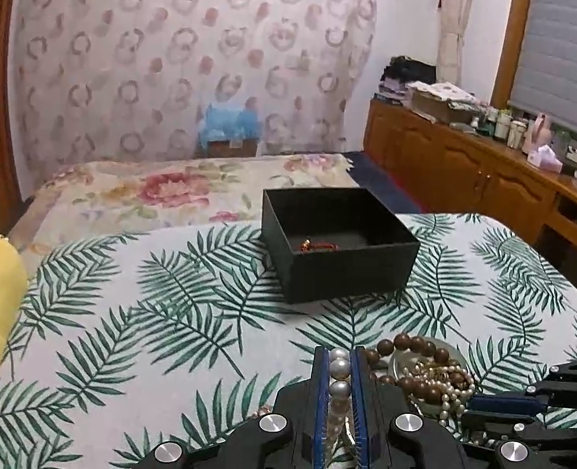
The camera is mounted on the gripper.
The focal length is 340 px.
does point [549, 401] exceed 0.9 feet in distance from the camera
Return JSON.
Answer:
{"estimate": false}
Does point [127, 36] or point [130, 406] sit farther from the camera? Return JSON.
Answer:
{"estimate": "point [127, 36]"}
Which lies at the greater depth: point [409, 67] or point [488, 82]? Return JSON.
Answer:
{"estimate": "point [409, 67]"}
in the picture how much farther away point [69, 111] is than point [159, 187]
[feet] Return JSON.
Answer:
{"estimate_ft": 1.6}
